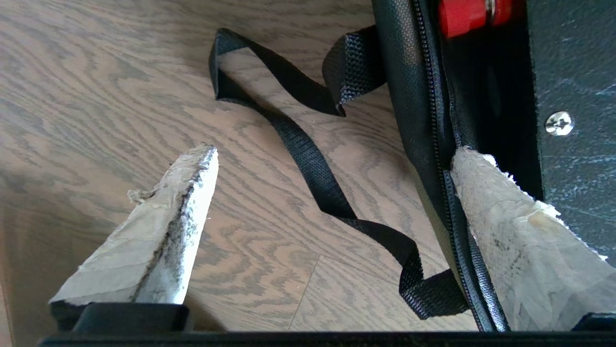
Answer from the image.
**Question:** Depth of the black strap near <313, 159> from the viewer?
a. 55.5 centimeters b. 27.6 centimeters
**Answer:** b. 27.6 centimeters

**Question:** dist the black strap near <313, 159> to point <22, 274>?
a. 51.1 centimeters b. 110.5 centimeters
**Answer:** a. 51.1 centimeters

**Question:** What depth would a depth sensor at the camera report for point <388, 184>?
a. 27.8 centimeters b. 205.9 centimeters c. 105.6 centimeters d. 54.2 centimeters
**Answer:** a. 27.8 centimeters

